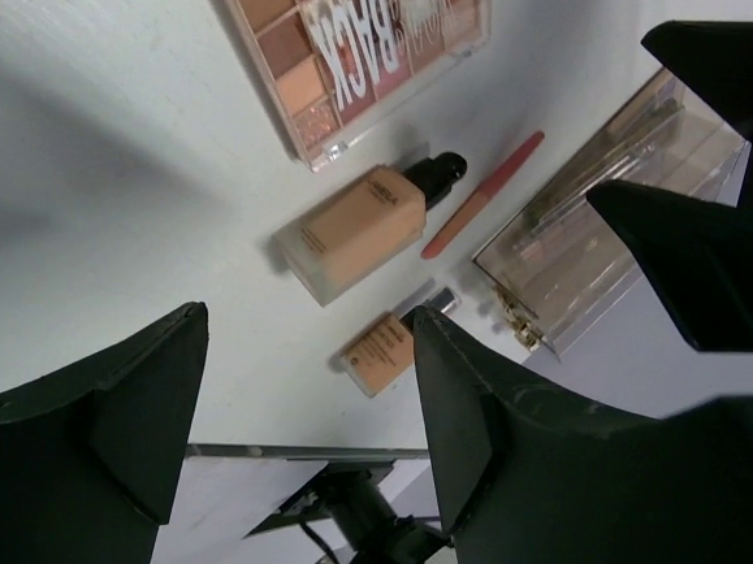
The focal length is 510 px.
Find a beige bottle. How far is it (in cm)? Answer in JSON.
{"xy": [353, 233], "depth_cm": 23.5}
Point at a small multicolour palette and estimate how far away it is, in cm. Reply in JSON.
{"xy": [343, 21], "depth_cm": 17.9}
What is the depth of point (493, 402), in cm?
7.8
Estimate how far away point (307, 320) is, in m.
0.313
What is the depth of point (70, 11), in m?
0.135
